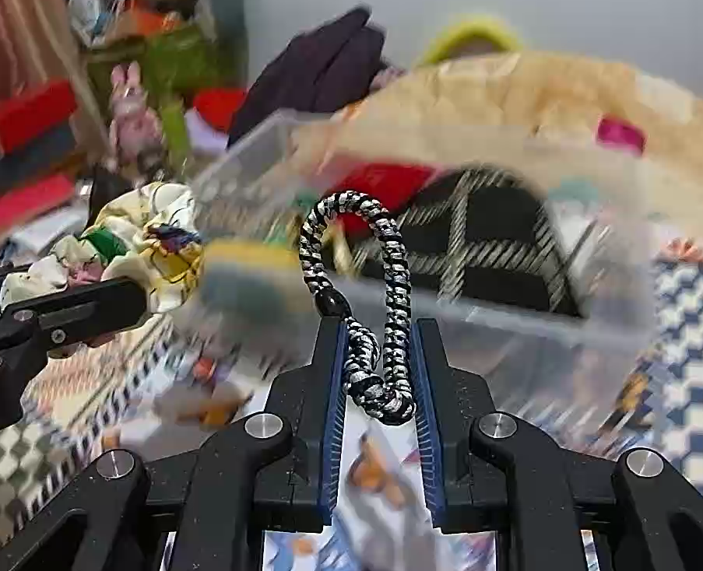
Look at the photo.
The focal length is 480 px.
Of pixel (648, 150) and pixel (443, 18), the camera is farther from pixel (443, 18).
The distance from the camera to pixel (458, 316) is 7.1 inches.
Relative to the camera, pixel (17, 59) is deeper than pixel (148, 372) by 41.7 inches.
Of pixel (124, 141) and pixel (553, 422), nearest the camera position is pixel (553, 422).
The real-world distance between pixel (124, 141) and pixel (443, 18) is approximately 42.6 inches.
